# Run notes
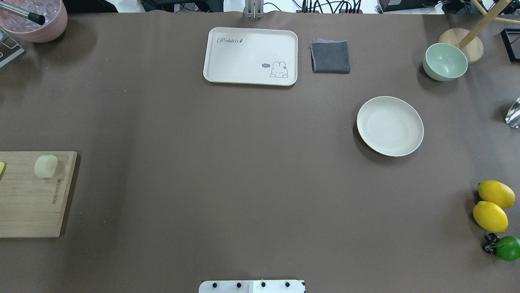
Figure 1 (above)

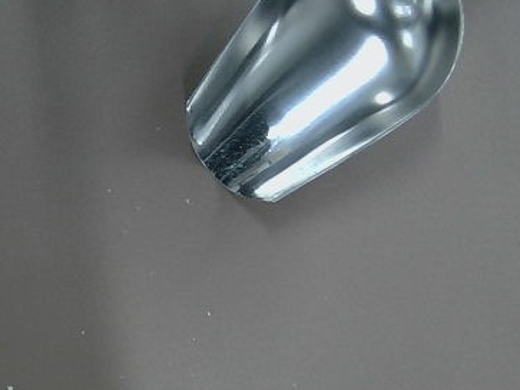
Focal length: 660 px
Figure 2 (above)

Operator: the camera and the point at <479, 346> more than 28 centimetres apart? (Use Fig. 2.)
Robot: Yep.
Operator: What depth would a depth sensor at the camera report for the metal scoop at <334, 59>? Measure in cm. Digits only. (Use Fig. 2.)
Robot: 34.9
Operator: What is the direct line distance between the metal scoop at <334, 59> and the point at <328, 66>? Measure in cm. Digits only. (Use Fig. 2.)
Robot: 0.5
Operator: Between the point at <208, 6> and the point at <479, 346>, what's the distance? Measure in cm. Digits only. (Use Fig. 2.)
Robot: 24.0
